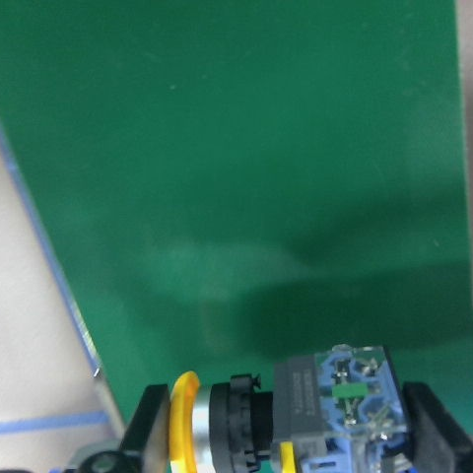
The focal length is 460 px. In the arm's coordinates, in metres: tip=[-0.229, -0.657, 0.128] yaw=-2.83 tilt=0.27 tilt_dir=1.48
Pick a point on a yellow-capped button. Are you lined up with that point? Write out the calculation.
Yellow-capped button: pixel (323, 394)
Where the gripper would land: (283, 401)
Offset right in the picture ≈ 0.012 m
Offset up in the picture ≈ 0.015 m
Picture right, in the arm's axes = (cos(yaw), sin(yaw)) = (cos(-2.83), sin(-2.83)) = (-0.952, -0.307)
Picture up, in the arm's axes = (-sin(yaw), cos(yaw)) = (0.307, -0.952)
Move = offset right × picture right + offset up × picture up = 0.012 × (-0.952, -0.307) + 0.015 × (0.307, -0.952) = (-0.007, -0.018) m
New position = tip + move = (-0.229, -0.657) + (-0.007, -0.018) = (-0.236, -0.675) m
Length of the move = √((-0.007)² + (-0.018)²) = 0.019 m
Lined up (within 0.02 m)? 0.019 < 0.02, so yes
